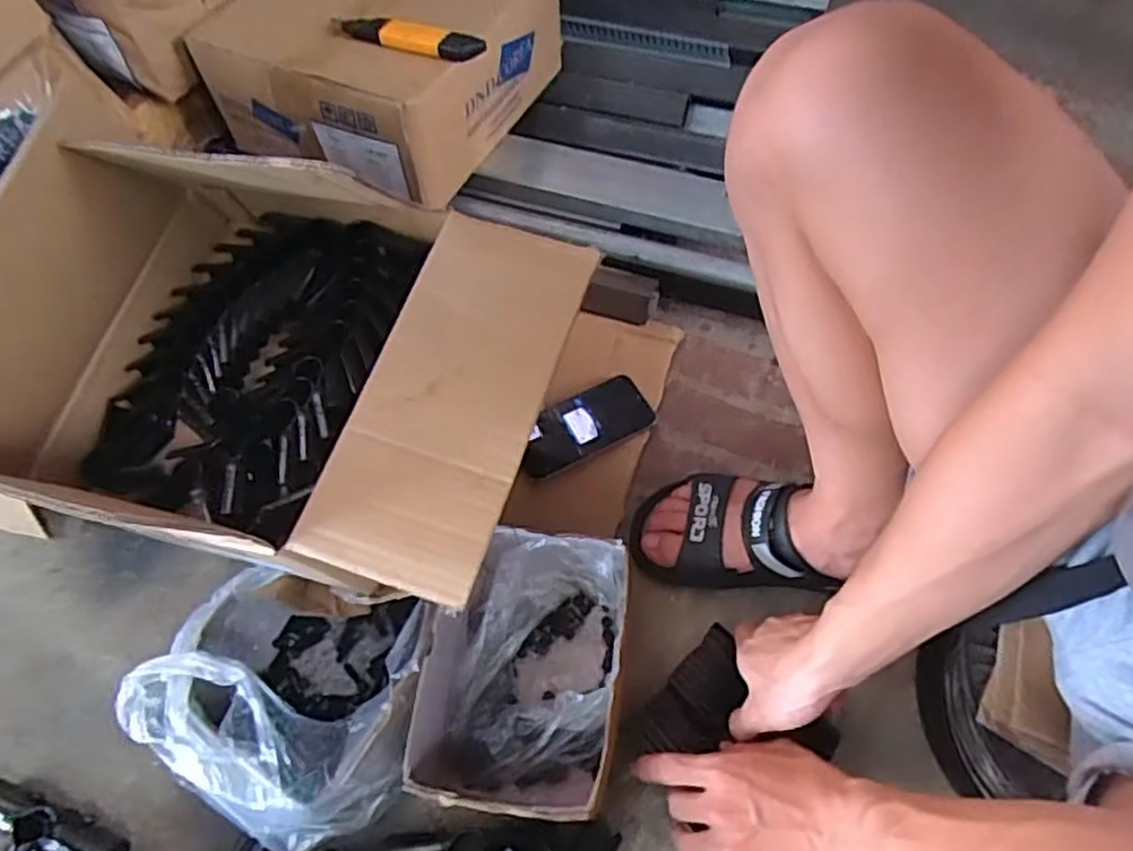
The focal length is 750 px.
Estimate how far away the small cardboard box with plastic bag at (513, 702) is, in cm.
61.2
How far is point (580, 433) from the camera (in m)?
0.763
